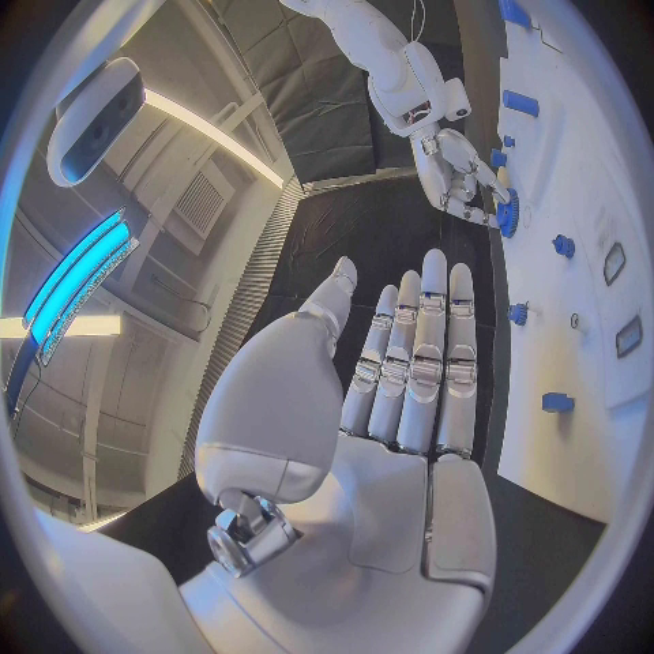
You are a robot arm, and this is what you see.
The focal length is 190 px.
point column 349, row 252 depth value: 1.0 metres
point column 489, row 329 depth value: 0.6 metres
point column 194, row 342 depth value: 1.8 metres
